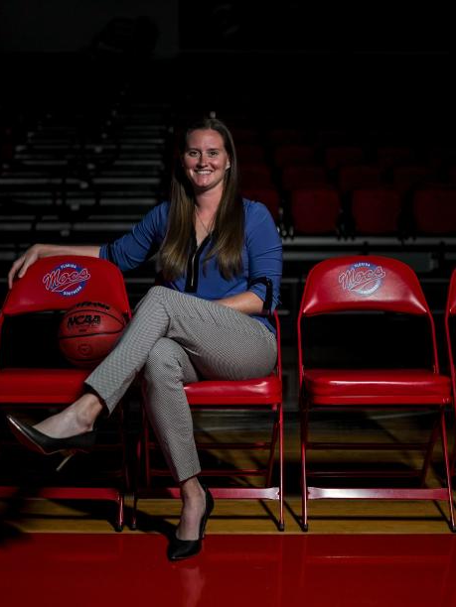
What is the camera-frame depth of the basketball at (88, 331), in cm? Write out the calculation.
Edge pixels: (104, 304), (74, 365)
Real span across the line of sight ≈ 21.7 cm
Span in pixels = sqrt((104 - 74)^2 + (365 - 304)^2) = 68 px
Focal length ≈ 710 px
Distance from the camera = focal length * real span / span in pixels = 710 * 21.7 / 68 = 226.6 cm
